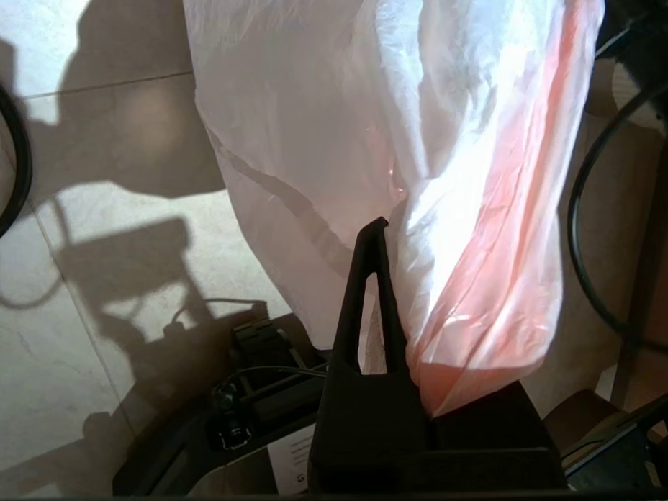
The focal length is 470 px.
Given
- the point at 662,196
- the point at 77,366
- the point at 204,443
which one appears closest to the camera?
the point at 204,443

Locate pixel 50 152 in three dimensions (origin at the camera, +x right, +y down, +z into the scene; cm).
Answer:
(-30.0, -10.3, 51.1)

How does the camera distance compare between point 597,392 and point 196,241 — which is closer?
point 196,241

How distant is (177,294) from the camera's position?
0.62 metres

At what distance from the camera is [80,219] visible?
0.55m

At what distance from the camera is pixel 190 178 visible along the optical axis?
0.58 meters

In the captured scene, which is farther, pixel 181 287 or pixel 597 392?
pixel 597 392

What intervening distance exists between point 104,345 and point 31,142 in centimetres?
25.8

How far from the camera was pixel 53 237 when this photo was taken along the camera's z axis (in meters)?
0.54

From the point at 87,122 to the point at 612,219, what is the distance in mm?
987

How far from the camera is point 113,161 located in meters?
0.54

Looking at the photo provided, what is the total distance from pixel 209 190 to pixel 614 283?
95.6 cm

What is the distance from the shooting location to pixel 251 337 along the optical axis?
25.05 inches

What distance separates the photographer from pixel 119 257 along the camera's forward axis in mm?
578

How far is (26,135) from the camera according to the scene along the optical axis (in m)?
0.49

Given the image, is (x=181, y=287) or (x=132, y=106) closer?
(x=132, y=106)

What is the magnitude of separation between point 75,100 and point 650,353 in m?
1.29

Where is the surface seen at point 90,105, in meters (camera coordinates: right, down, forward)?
(-0.258, -0.154, 0.511)

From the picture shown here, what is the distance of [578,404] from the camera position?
44.33 inches

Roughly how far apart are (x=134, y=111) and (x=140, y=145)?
0.04 meters

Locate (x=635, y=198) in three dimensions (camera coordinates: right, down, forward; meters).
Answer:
(0.662, -0.114, 0.997)

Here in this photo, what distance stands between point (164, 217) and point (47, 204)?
0.396ft

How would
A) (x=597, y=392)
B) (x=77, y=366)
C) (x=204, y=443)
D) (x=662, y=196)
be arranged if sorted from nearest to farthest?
1. (x=204, y=443)
2. (x=77, y=366)
3. (x=662, y=196)
4. (x=597, y=392)
